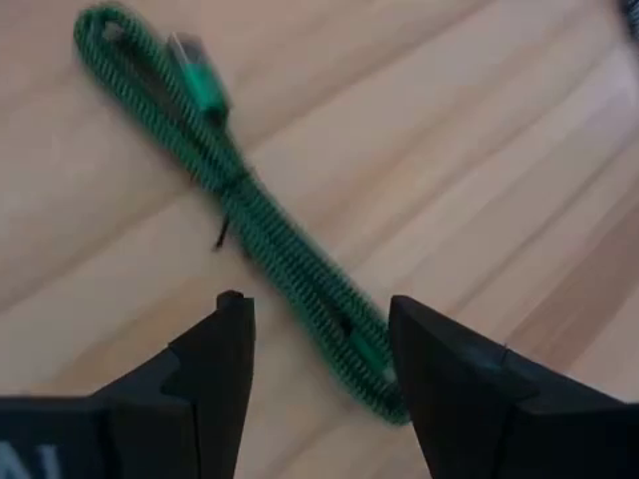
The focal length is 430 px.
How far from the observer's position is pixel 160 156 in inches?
5.37

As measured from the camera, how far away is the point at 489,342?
8.1 cm

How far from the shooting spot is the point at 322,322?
0.448ft

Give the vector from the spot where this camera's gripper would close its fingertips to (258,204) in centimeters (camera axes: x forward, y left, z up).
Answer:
(2.7, 2.2, 3.1)

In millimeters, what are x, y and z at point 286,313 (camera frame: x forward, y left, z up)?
(143, 11, -24)

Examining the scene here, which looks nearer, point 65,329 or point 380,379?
point 65,329

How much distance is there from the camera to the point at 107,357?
0.12 metres

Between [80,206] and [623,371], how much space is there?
21.9 cm

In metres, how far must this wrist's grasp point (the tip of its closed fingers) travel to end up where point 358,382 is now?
0.04

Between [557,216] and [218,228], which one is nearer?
[218,228]

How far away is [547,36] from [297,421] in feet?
0.66

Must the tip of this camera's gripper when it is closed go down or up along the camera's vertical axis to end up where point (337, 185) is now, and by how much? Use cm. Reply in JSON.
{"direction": "up", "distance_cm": 4.0}

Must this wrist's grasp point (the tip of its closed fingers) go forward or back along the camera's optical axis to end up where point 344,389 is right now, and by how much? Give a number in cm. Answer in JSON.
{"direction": "forward", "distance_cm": 3.5}

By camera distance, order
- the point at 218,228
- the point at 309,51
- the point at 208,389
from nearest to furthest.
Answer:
the point at 208,389, the point at 218,228, the point at 309,51

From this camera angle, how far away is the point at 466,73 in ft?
0.61

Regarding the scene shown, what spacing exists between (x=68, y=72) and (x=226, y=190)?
6.3 centimetres

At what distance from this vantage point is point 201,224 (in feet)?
0.45

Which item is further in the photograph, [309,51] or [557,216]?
[557,216]

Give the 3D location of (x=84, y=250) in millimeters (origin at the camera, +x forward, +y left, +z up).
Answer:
(124, 71, -3)

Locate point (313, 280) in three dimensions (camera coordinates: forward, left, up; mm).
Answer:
(138, 2, -13)

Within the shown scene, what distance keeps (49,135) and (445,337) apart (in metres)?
0.12

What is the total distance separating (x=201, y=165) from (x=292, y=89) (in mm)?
48

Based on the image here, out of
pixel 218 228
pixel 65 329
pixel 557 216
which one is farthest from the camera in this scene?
pixel 557 216

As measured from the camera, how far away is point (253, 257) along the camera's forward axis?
139 millimetres

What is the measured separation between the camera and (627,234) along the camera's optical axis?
20.2 centimetres

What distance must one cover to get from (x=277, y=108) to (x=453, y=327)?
0.10 meters

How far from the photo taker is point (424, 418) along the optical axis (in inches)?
3.46
